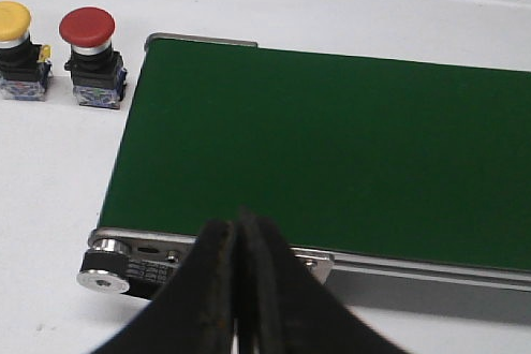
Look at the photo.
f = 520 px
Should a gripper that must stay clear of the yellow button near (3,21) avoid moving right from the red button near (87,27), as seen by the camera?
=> No
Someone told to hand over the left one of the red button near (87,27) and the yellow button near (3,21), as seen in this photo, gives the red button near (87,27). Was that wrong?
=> Yes
